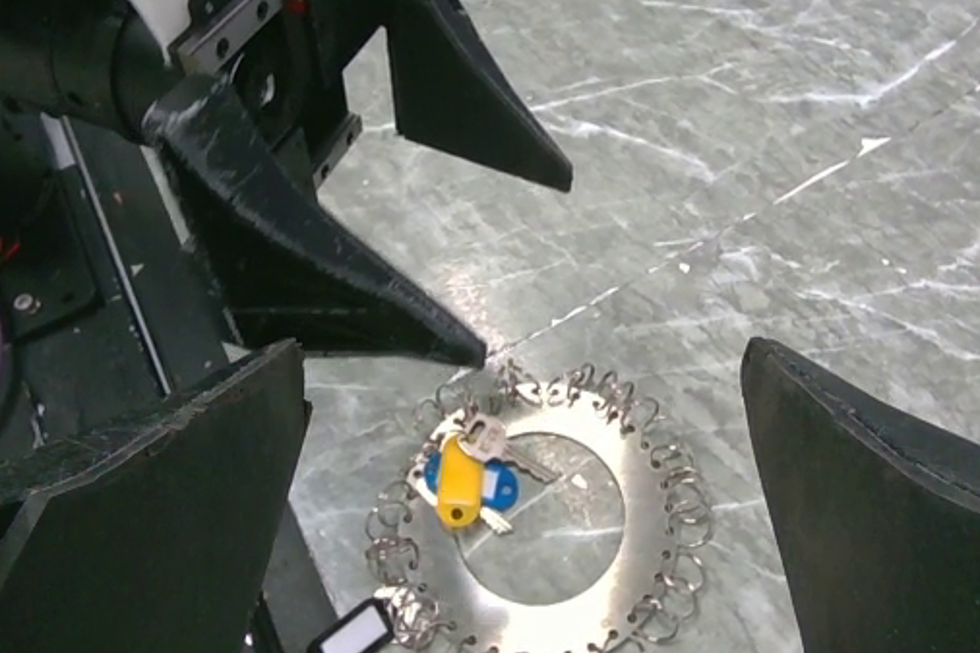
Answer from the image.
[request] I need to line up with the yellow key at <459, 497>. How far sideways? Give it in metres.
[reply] Roughly 0.039 metres to the left for the yellow key at <459, 497>.
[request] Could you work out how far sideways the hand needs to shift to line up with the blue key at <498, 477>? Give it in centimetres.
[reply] 2.1 centimetres to the left, approximately.
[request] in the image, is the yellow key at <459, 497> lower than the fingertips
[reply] Yes.
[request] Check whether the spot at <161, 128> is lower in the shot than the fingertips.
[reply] No.
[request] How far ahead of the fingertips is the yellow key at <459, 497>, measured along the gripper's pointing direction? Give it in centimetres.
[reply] The yellow key at <459, 497> is 7.0 centimetres ahead.
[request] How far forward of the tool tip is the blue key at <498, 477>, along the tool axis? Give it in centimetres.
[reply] 8.4 centimetres from the fingertips.
